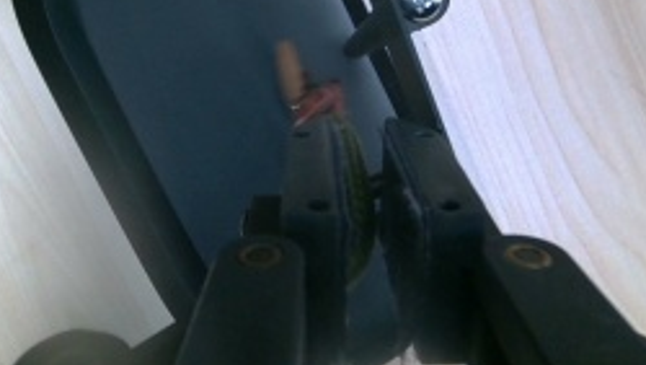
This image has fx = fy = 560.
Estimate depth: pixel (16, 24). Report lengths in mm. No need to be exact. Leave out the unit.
286

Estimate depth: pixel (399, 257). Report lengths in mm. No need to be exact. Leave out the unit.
88

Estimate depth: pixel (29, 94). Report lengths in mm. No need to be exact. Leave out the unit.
292

